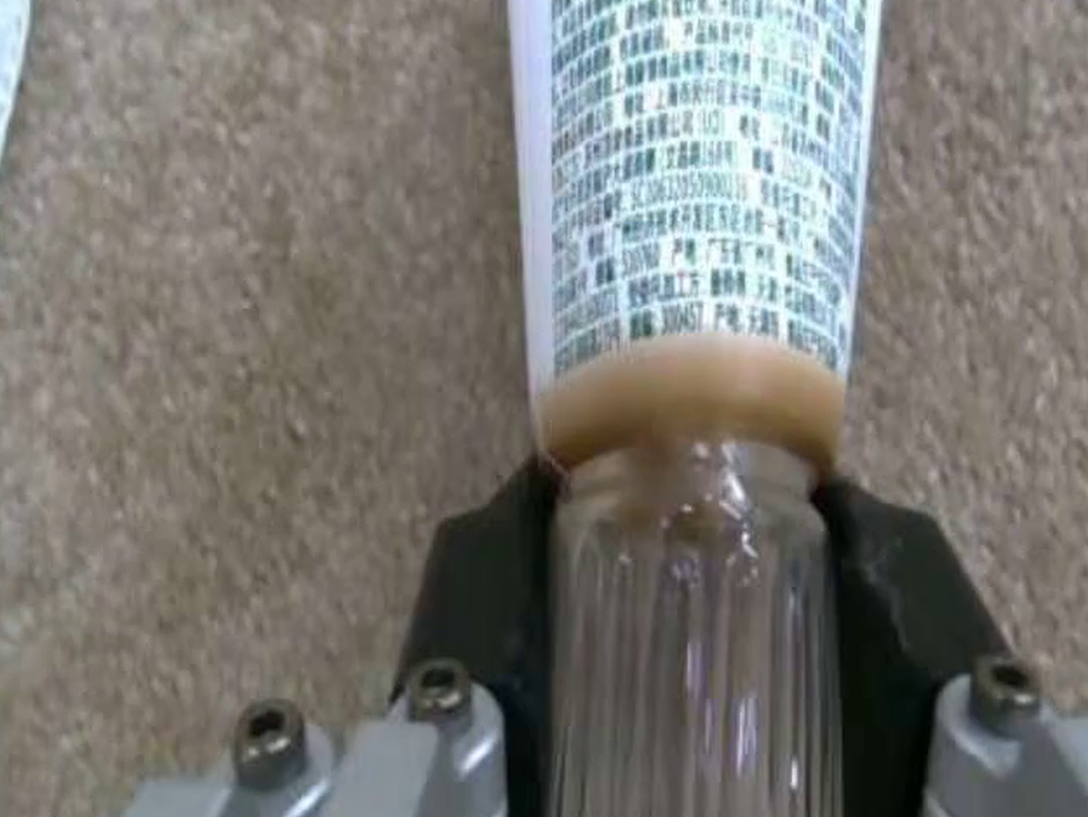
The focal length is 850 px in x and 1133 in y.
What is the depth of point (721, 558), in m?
0.104
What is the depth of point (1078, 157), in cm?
17.4
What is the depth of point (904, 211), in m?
0.177
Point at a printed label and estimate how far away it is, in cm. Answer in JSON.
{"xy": [695, 27], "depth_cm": 11.2}
